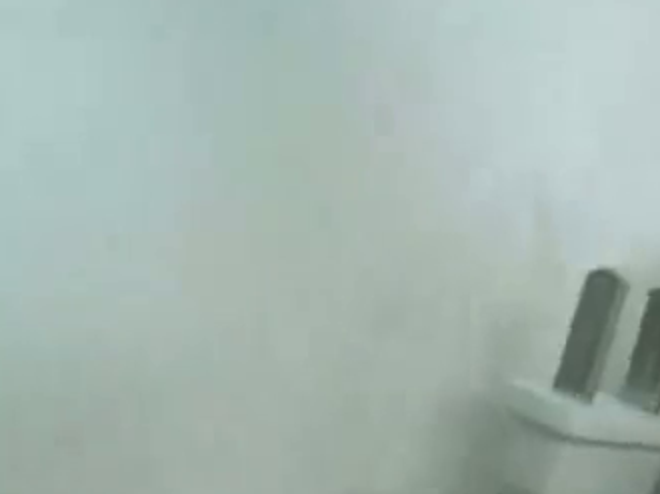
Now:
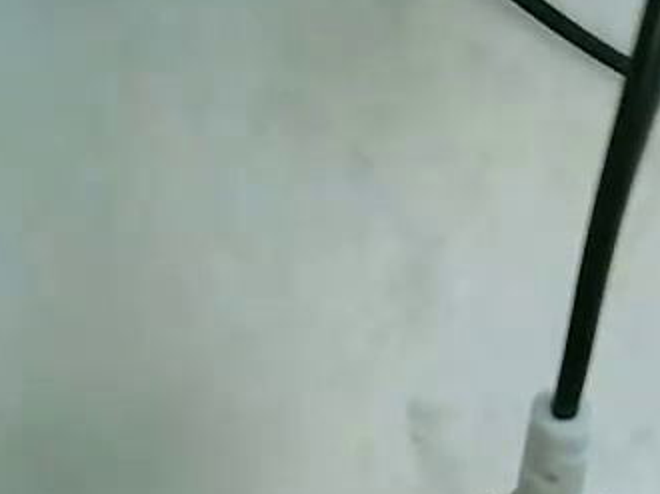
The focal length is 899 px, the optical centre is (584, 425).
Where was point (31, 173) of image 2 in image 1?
out of view
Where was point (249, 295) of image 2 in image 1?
out of view
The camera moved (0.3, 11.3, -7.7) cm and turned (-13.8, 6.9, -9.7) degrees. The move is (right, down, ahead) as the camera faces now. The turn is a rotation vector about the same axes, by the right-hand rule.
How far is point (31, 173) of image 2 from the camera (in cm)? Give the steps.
Same point in image 1: out of view, so can't triangulate
Estimated depth ≈ 21.7 cm
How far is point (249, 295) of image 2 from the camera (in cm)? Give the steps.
Same point in image 1: out of view, so can't triangulate
Estimated depth ≈ 22.6 cm
